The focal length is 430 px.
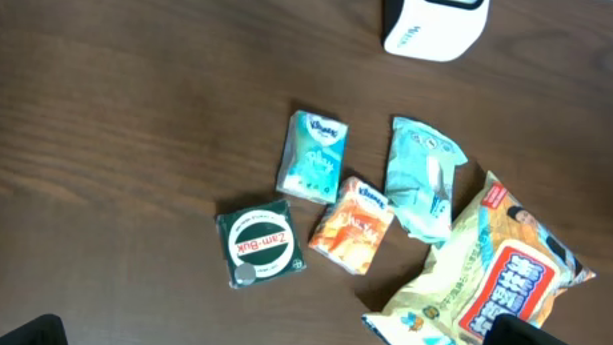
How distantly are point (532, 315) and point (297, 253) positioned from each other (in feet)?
0.64

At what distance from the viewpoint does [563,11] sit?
1.852 feet

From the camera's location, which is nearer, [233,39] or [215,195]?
[215,195]

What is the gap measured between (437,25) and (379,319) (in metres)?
0.28

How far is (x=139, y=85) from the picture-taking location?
38.1 centimetres

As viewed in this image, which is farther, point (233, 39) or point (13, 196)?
point (233, 39)

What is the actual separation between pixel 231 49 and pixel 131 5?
10.0cm

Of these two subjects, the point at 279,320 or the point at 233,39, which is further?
the point at 233,39

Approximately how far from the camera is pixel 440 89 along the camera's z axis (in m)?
0.48

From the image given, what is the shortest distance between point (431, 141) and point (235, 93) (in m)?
0.19

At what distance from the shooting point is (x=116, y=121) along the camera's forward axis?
0.37m

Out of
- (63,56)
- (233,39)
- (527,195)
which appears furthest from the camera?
(527,195)

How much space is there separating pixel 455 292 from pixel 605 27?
0.43m

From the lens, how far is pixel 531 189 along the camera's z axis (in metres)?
0.49

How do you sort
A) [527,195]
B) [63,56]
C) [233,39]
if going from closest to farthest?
[63,56]
[233,39]
[527,195]

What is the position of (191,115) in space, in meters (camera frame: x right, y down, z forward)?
(-0.105, -0.052, 0.390)

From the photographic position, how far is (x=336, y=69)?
0.45m

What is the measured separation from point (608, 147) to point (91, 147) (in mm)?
568

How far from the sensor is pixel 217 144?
39.1 cm

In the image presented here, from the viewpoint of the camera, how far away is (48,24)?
0.37 m

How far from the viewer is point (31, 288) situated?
32.0 centimetres

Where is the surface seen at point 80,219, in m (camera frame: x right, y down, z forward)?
(-0.187, 0.038, 0.343)

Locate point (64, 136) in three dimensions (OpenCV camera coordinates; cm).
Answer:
(-20.6, -3.1, 35.3)
